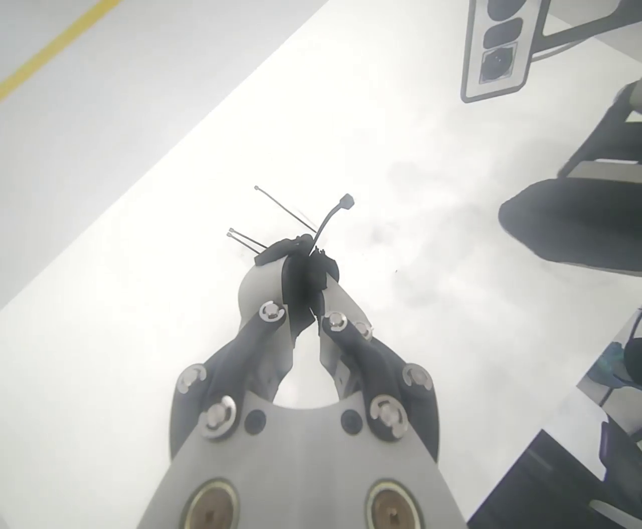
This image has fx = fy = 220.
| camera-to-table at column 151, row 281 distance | 31.5cm |
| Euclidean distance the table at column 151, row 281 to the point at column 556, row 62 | 66.1cm |
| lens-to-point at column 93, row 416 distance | 28.9cm |
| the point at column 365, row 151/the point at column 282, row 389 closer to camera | The point at column 282, row 389 |
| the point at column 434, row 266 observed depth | 28.8cm |
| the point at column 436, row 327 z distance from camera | 27.6cm |
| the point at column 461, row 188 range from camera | 30.2cm |
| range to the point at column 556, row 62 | 32.3cm |
